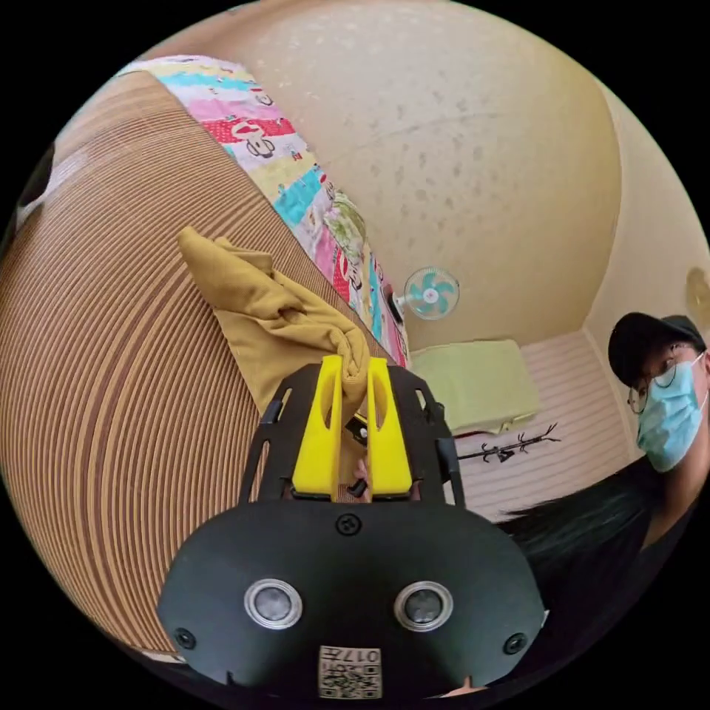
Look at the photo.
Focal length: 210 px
is the spot at (526, 450) closer than 3 m to the camera
yes
what depth is the pale green cover at pixel (473, 384) at
Round it.
2.2 m
What depth does the camera see the small fan at pixel (431, 293) at? Round it.
1.5 m
Given 1 m, is the spot at (493, 316) nearer the camera than that?
no
